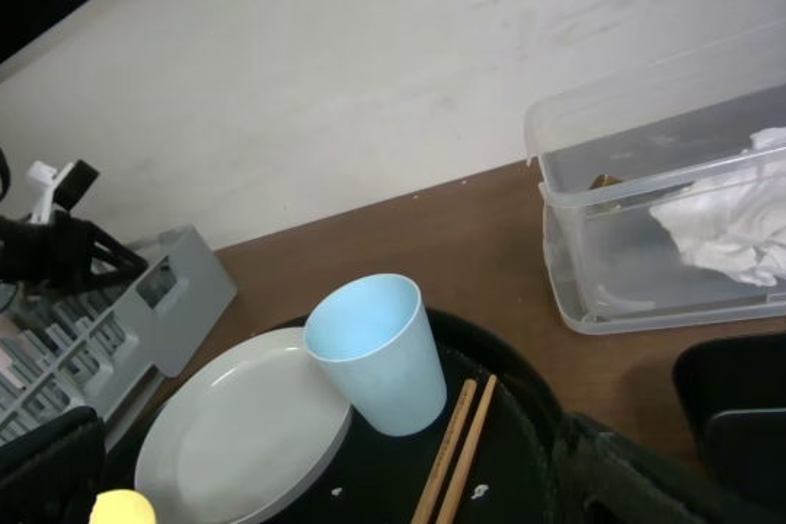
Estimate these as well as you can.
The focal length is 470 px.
the depth at the light-blue cup, in centimetres?
32.6

sideways move needed to align with the light-blue cup, in centimetres? Positive means left.
-2.7

In 3D, how far are the fingertips from the plate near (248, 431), in centimetres?
30.2

